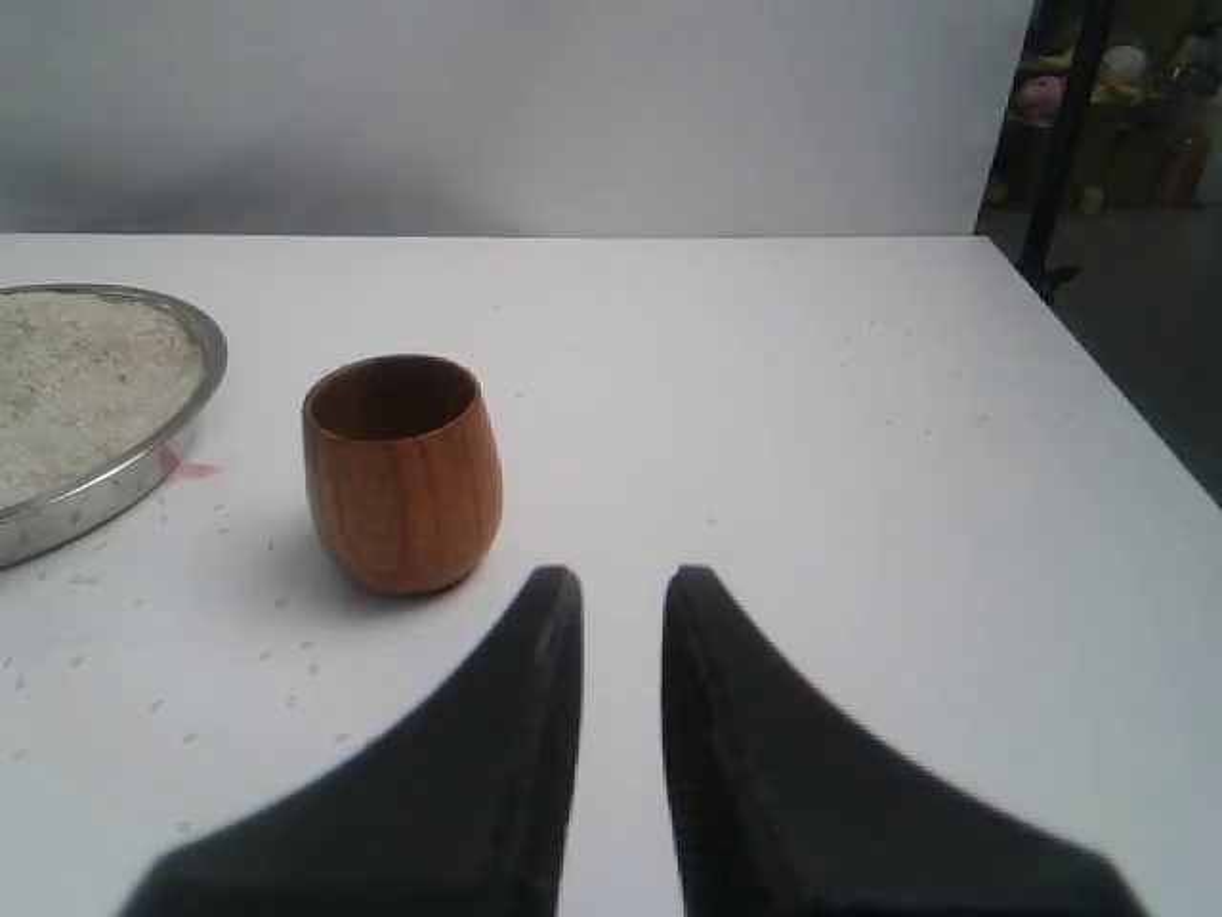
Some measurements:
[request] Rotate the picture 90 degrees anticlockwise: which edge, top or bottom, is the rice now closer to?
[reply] bottom
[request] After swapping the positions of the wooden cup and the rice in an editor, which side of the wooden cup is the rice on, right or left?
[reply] right
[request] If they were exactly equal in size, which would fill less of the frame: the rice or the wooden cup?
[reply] the rice
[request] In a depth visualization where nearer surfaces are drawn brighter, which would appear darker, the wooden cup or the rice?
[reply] the rice
